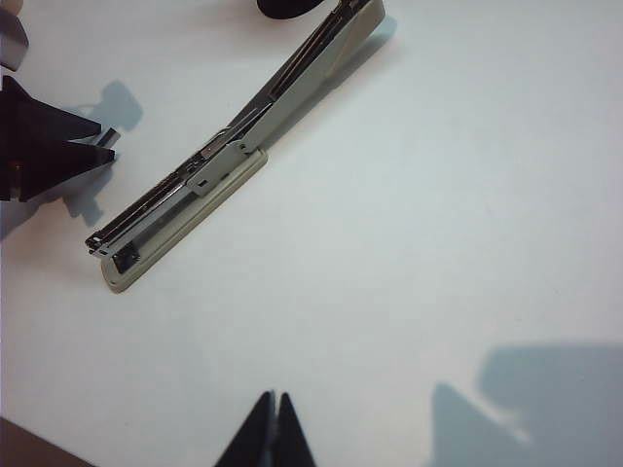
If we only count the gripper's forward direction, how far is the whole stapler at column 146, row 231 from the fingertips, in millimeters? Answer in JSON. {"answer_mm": 231}
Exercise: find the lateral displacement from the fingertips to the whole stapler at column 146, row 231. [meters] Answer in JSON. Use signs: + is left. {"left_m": 0.129}
